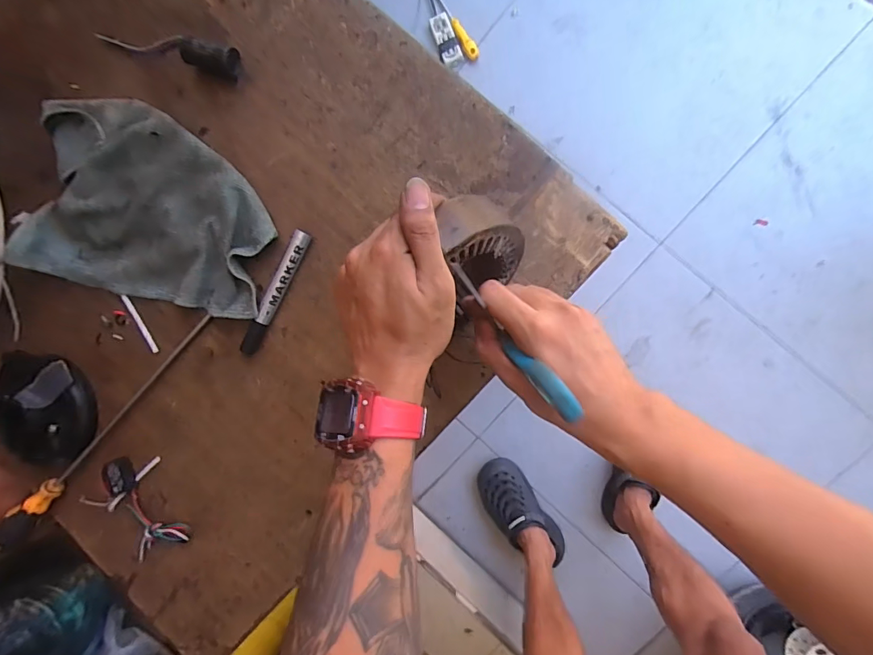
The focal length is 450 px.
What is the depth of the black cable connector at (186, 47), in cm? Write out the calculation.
Opposite edges: (96, 33), (239, 77)
Real span across the line of sight ≈ 14.6 cm
Apparent span = √((239 − 96)² + (77 − 33)²) = 150 px
Depth = focal length × real span ÷ apparent span = 450 × 14.6 ÷ 150 = 43.8 cm
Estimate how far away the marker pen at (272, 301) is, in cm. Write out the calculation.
Opposite edges: (305, 231), (245, 356)
Real span across the line of sight ≈ 13.6 cm
Apparent span = √((305 − 245)² + (356 − 231)²) = 139 px
Depth = focal length × real span ÷ apparent span = 450 × 13.6 ÷ 139 = 44.0 cm
